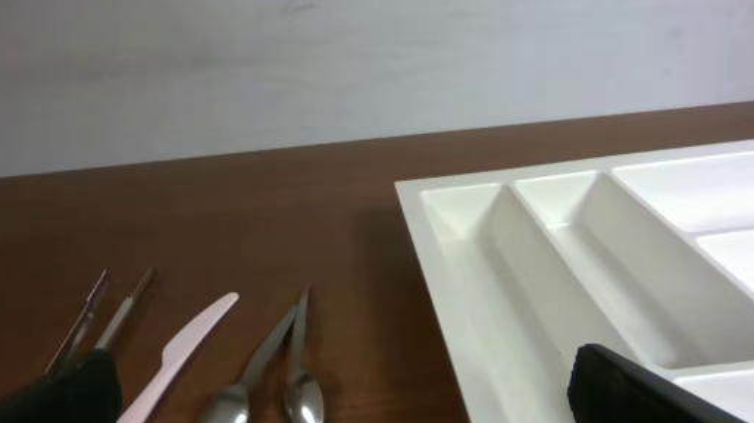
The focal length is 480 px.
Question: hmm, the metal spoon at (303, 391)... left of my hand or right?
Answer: Looks like left.

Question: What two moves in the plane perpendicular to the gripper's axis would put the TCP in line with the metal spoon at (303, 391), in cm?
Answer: Shift 3 centimeters left and 16 centimeters down.

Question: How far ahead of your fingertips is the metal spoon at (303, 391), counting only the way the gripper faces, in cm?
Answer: About 14 centimeters, forward only.

